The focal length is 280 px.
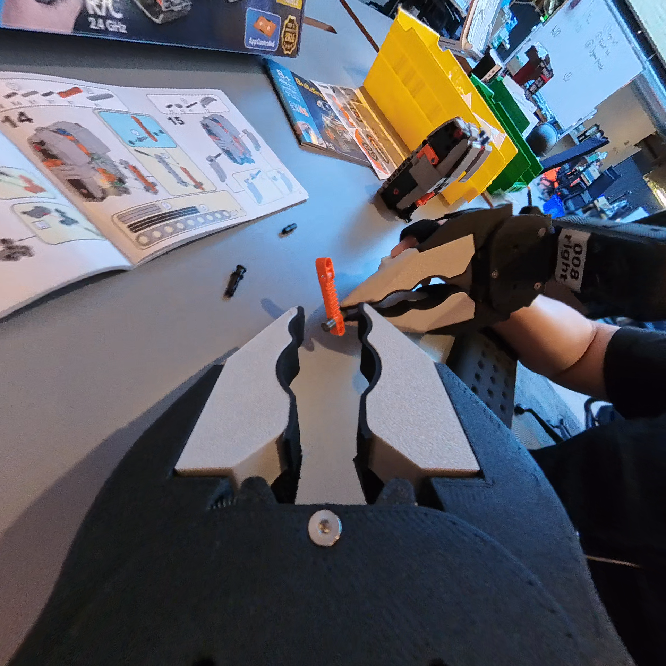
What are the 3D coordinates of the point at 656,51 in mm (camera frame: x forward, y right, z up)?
(3955, 4579, 3980)

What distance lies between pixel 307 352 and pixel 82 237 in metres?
0.143

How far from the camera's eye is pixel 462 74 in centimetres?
54.6

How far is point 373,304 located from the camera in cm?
19.4

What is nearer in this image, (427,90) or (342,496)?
(342,496)

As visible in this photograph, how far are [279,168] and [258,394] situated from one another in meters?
0.262

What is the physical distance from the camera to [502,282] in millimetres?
207

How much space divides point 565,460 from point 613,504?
67 millimetres

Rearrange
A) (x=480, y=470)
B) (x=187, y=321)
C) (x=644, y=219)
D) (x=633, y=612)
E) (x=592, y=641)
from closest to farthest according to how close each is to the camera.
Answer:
1. (x=592, y=641)
2. (x=480, y=470)
3. (x=187, y=321)
4. (x=633, y=612)
5. (x=644, y=219)

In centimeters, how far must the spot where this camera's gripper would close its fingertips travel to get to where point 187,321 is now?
8.9

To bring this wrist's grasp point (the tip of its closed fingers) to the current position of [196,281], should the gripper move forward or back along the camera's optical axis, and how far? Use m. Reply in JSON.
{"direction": "forward", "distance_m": 0.029}

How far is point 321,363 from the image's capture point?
214 millimetres

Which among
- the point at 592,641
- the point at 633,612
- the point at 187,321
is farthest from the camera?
the point at 633,612

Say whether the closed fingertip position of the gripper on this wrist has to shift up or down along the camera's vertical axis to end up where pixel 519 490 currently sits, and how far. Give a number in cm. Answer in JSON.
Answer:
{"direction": "down", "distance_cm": 4.8}

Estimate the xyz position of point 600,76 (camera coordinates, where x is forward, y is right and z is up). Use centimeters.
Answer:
(252.3, 241.6, 231.3)

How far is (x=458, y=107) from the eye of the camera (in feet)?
1.431

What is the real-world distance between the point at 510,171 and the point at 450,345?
657 millimetres

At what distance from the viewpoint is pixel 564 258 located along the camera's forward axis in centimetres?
19.5

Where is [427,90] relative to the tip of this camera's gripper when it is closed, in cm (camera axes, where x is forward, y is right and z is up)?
(29.5, 15.3, 37.4)

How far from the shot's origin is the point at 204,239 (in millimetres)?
197

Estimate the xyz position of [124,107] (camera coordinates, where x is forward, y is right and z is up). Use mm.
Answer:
(194, -145, 157)

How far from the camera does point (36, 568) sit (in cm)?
10.3

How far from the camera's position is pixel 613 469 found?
10.54 inches

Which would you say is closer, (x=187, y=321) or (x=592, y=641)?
(x=592, y=641)

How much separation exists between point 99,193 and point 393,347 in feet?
0.607

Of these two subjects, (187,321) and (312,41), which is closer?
(187,321)

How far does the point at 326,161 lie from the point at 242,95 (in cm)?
10.3
